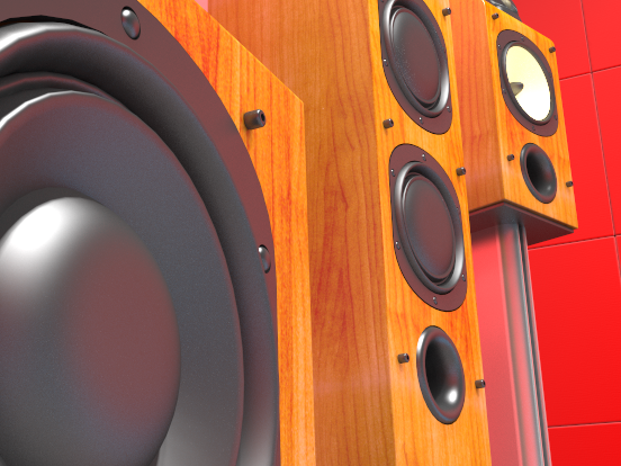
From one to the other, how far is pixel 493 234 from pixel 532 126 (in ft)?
0.62

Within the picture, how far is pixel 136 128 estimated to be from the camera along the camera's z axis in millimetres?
408

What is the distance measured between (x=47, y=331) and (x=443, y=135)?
0.89 m

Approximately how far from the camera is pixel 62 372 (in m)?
0.34

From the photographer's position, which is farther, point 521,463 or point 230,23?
point 521,463

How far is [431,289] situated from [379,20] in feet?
0.98

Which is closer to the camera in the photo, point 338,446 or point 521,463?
point 338,446

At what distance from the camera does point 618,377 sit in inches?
106

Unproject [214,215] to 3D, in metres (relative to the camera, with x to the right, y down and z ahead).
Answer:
(-0.05, -0.01, 0.47)

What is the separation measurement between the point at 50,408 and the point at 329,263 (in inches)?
27.7

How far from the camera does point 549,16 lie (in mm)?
3082

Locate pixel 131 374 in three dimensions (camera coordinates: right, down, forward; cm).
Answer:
(-7, 5, 37)

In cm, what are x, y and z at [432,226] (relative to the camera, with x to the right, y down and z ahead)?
(13, -1, 108)

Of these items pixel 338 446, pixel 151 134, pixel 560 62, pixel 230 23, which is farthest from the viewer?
pixel 560 62

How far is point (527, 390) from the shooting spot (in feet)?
5.02

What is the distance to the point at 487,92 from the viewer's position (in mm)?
1604

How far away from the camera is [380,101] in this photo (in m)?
1.06

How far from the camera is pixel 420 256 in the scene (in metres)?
1.06

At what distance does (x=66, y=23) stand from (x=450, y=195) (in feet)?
2.63

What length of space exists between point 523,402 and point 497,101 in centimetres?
46

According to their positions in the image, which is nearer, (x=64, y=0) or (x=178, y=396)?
(x=64, y=0)

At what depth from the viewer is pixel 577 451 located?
2.68 m

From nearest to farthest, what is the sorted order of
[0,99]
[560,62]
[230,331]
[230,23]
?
[0,99]
[230,331]
[230,23]
[560,62]
